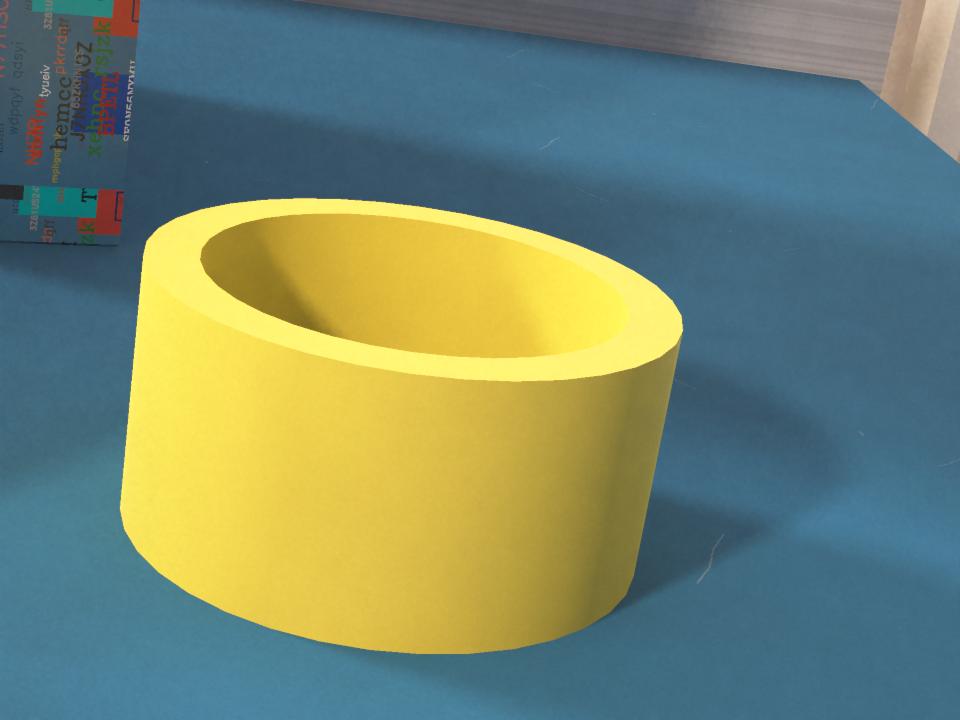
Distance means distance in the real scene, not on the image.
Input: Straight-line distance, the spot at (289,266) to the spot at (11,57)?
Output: Roughly 129 mm
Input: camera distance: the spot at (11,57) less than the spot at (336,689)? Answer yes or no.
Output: No
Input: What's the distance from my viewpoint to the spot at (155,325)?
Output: Roughly 302 mm
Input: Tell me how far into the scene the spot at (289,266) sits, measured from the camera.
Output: Roughly 353 mm
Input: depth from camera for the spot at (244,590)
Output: Roughly 296 mm
